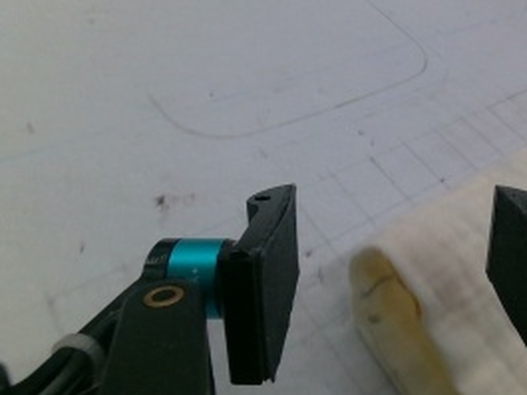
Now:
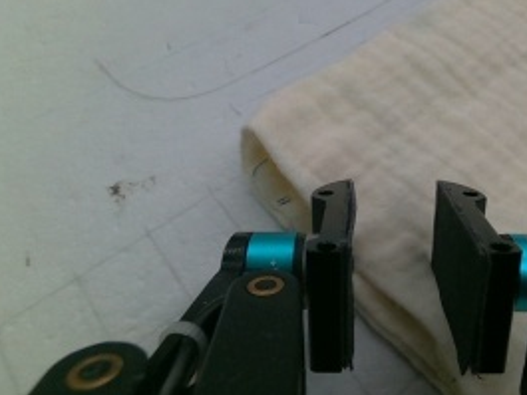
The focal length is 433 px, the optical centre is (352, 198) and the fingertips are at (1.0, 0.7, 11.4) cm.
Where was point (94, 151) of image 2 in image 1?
[144, 167]
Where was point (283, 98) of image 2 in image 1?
[303, 148]
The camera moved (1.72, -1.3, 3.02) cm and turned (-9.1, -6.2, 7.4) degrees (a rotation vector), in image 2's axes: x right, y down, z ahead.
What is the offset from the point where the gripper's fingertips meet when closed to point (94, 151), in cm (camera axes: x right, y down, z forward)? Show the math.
Same point in image 1: (144, 167)
Lens distortion: small
Corrected for the turn = (144, 167) rotated by (9.1, 6.2, -7.4) degrees = (189, 123)
Parallax in x = 189 − 94 = 95 px
Pixels from centre = 189 − 352 = -163 px
Depth = (focal length × move right − pixels from centre × move ahead) ÷ parallax = (433 × 1.72 − (-163) × 3.02) ÷ 95 = (744.76 − (-492.26)) ÷ 95 = 1237.02 ÷ 95 = 13.0 cm
Right of the camera = (x − centre x) × depth ÷ focal length = (94 − 352) × 13.0 ÷ 433 = -7.7 cm
Down from the camera = (y − centre y) × depth ÷ focal length = (151 − 198) × 13.0 ÷ 433 = -1.4 cm
Offset = (right, down, depth) − fingertips = (-7.7, -1.4, 13.0) − (1.0, 0.7, 11.4) = (-8.7, -2.1, 1.6) cm
Between the fingers? no
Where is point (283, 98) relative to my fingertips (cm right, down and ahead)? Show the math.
Same point in image 1: (303, 148)
Lens distortion: small
Corrected for the turn = (303, 148) rotated by (9.1, 6.2, -7.4) degrees = (339, 81)
Parallax in x = 339 − 283 = 56 px
Pixels from centre = 339 − 352 = -13 px
Depth = (focal length × move right − pixels from centre × move ahead) ÷ parallax = (433 × 1.72 − (-13) × 3.02) ÷ 56 = (744.76 − (-39.26)) ÷ 56 = 784.02 ÷ 56 = 14.0 cm
Right of the camera = (x − centre x) × depth ÷ focal length = (283 − 352) × 14.0 ÷ 433 = -2.2 cm
Down from the camera = (y − centre y) × depth ÷ focal length = (98 − 198) × 14.0 ÷ 433 = -3.2 cm
Offset = (right, down, depth) − fingertips = (-2.2, -3.2, 14.0) − (1.0, 0.7, 11.4) = (-3.2, -3.9, 2.6) cm
Between the fingers? no
